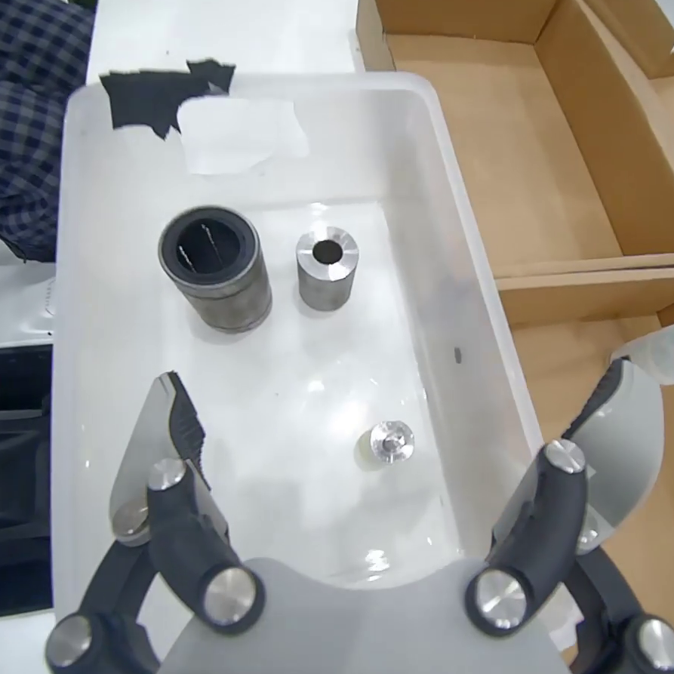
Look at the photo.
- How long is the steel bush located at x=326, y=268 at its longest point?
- 60mm.
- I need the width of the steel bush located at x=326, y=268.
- 36mm.
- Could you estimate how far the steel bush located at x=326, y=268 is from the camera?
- 219mm.
